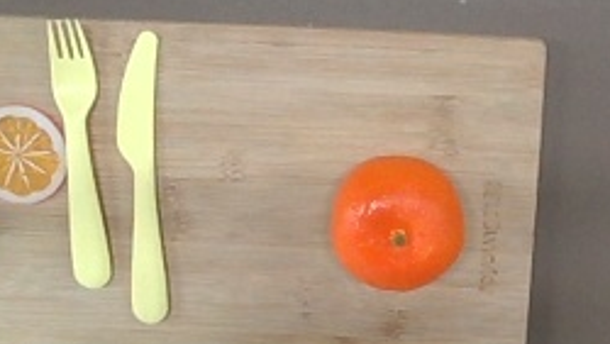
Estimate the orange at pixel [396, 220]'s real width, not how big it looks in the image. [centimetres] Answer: 6.9 cm
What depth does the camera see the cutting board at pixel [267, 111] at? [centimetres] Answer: 54.7 cm
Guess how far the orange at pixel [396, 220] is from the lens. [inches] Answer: 19.6 in
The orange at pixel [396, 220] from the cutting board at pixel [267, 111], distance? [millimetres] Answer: 108 mm
